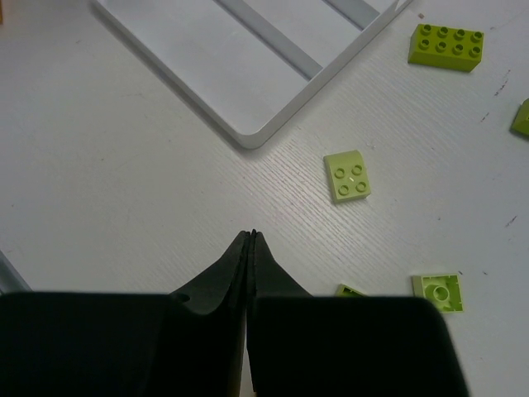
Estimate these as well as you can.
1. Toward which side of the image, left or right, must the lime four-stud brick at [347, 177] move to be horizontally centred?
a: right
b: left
b: left
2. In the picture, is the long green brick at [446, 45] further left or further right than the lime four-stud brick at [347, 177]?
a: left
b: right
b: right
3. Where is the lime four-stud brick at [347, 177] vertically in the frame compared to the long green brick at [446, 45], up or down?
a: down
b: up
a: down
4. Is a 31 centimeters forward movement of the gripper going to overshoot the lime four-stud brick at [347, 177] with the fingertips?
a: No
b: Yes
b: Yes
